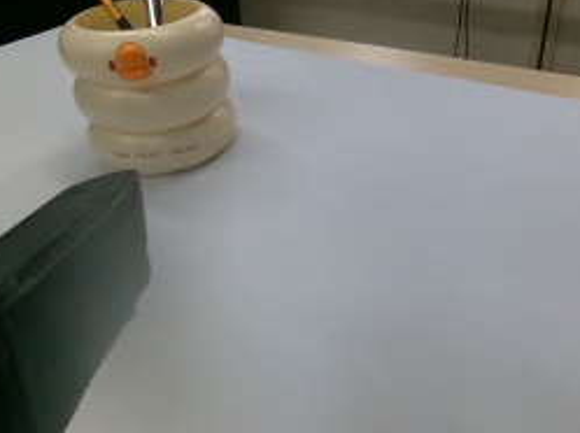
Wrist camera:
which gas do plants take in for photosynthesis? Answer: Plants take in carbon dioxide for photosynthesis.
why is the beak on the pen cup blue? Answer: The beak on the cup isn't blue, it's orange.
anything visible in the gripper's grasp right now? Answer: No, the dark finger at the left edge isn't visibly holding or touching anything.
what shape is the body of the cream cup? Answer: Stacked rounded rings
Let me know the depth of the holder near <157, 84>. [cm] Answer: 30.7
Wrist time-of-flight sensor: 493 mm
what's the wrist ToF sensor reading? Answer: The wrist time-of-flight sensor reads 493 mm.
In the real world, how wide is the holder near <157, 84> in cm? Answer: 9.8
